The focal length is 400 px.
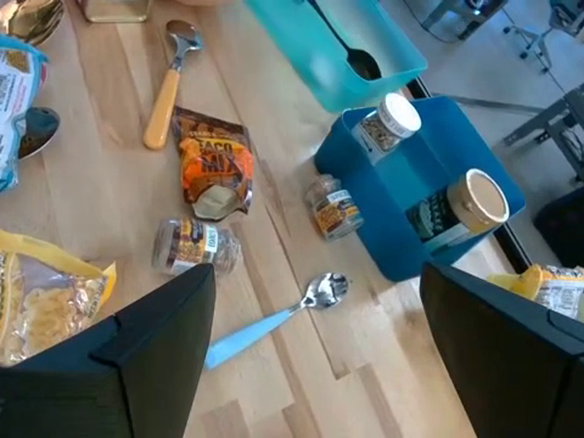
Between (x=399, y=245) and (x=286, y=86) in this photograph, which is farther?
(x=286, y=86)

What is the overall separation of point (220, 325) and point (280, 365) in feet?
0.188

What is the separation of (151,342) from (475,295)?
0.064m

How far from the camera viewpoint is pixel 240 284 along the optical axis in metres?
0.328

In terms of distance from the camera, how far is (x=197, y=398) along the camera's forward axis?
0.886 ft

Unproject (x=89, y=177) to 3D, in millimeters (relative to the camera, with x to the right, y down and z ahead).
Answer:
(-156, -32, 303)

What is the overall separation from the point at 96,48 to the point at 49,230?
193 mm

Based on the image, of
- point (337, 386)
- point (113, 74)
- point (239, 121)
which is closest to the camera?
point (337, 386)

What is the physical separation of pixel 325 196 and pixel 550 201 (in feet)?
9.873

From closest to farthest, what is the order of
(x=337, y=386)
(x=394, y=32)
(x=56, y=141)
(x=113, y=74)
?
(x=56, y=141) < (x=337, y=386) < (x=113, y=74) < (x=394, y=32)

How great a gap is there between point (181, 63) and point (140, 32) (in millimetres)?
51

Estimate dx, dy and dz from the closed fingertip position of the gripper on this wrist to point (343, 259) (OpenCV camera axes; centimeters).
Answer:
(4.2, 2.3, 29.0)

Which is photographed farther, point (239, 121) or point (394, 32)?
point (394, 32)

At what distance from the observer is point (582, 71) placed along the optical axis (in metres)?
4.161

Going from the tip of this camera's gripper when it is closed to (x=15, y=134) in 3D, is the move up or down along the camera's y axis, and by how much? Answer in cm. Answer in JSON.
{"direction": "up", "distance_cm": 7.2}

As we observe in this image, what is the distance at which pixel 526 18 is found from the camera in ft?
13.807

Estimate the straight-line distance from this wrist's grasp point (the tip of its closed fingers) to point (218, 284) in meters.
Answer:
0.221

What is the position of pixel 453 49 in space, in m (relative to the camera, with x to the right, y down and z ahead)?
(1.369, -1.441, 3.338)

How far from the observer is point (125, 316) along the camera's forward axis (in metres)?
0.074

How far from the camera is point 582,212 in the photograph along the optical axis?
93.20 inches

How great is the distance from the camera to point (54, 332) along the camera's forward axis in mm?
212

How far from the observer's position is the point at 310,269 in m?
0.372

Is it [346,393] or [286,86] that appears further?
[286,86]

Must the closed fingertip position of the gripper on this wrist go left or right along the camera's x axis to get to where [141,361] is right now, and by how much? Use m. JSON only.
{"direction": "left", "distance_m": 0.035}

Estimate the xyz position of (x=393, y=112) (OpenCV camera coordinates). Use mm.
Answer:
(94, -99, 368)

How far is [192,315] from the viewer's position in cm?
8.6

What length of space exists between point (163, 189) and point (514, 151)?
3.161m
